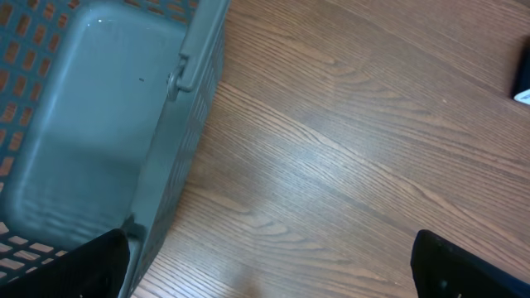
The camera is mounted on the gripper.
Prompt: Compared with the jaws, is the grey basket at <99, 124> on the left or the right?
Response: Left

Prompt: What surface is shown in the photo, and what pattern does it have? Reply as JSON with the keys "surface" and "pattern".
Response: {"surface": "brown tabletop or floor", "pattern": "wood grain"}

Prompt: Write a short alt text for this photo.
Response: An empty grey perforated basket sits on a brown wood-grain surface, seen from above.

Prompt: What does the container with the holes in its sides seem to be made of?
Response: Plastic

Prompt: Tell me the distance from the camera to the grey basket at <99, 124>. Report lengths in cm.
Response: 40.7cm

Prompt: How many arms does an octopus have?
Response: Eight

